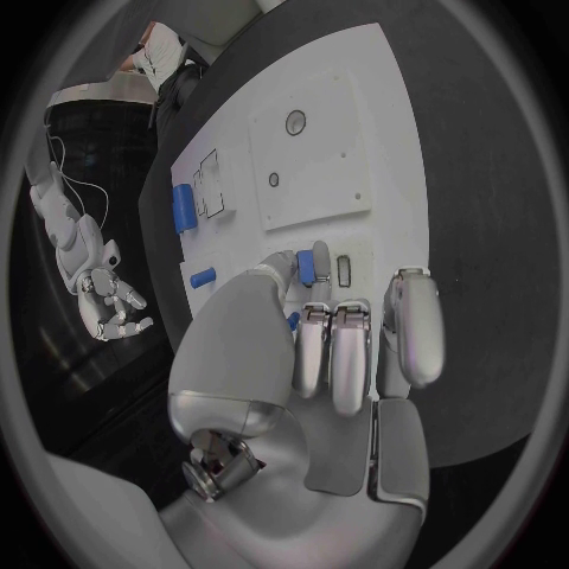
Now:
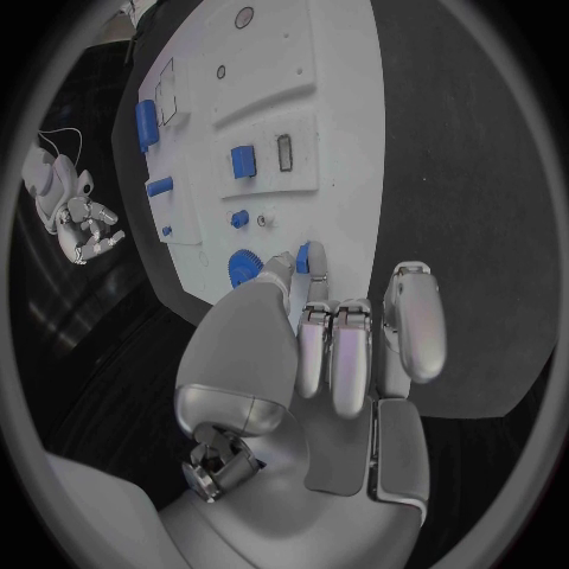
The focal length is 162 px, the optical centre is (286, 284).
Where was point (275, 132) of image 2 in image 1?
[335, 251]
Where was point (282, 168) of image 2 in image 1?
[341, 284]
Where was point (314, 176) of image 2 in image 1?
[371, 293]
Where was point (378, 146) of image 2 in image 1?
[423, 261]
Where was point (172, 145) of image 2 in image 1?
[213, 236]
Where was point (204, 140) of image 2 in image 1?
[253, 241]
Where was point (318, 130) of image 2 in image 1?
[373, 250]
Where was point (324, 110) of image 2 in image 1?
[378, 231]
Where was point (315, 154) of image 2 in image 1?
[372, 274]
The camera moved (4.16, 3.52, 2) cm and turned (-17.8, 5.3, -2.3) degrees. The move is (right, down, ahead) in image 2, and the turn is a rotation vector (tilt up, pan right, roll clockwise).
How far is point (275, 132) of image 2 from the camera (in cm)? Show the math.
In image 1: (335, 251)
Lens distortion: small
Corrected for the turn = (335, 251) rotated by (17.8, -5.3, 2.3) degrees = (326, 197)
Disparity in y = 197 − 132 = 65 px
Pixels from centre = 197 − 284 = -87 px
Depth = (focal length × move down − pixels from centre × move ahead) / disparity = (162 × 3.52 − (-87) × 2) / 65 = (570.24 − (-174)) / 65 = 744.24 / 65 = 11.4 cm
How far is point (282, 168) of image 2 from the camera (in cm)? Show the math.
In image 1: (341, 284)
Lens distortion: too large to triangulate
Depth ≈ 12.3 cm
